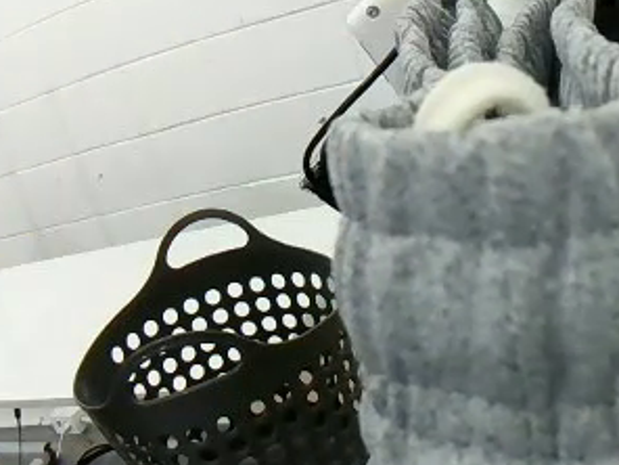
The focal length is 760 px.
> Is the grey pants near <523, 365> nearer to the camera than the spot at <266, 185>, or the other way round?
the grey pants near <523, 365>
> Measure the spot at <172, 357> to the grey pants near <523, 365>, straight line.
2.1 feet
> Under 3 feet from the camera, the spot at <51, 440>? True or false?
false
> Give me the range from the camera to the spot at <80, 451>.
8.1 feet
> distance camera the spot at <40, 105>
6.7 feet
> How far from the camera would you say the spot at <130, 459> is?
1.8 feet
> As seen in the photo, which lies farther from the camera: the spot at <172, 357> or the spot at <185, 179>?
the spot at <185, 179>
